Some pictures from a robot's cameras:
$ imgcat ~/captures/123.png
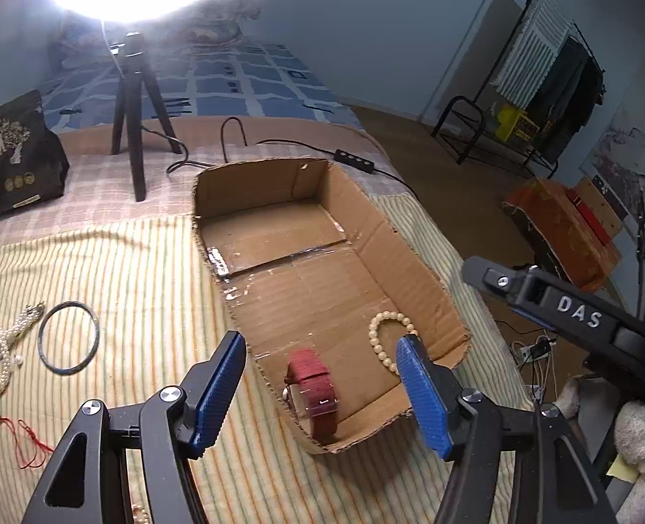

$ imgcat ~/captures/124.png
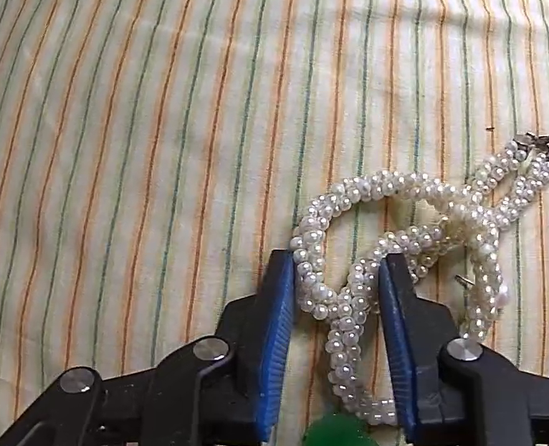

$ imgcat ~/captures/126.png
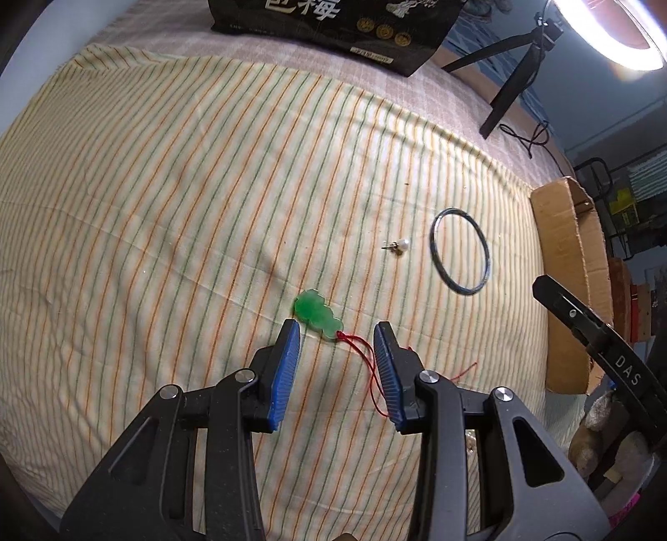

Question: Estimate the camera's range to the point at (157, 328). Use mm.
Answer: Somewhere near 108 millimeters.

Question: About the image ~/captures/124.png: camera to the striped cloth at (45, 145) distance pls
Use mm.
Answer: The camera is 134 millimeters from the striped cloth at (45, 145).

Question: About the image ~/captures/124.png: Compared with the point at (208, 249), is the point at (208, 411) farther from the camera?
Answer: No.

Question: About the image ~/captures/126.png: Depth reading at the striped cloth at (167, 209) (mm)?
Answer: That's 122 millimeters.

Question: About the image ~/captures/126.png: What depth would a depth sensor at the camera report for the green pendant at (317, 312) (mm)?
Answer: The depth is 141 millimeters.

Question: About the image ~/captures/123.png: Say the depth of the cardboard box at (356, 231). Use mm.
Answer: It's about 324 millimeters away.

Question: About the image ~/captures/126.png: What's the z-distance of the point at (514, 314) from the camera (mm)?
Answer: It's about 197 millimeters away.

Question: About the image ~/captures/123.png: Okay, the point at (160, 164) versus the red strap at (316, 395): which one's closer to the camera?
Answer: The red strap at (316, 395) is nearer the lens.

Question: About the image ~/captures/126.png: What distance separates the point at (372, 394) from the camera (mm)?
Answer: The depth is 141 millimeters.

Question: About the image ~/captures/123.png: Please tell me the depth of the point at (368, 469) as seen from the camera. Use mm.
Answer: The point at (368, 469) sits about 190 millimeters away.

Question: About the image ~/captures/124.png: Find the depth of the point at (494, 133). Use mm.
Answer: Depth: 135 millimeters.

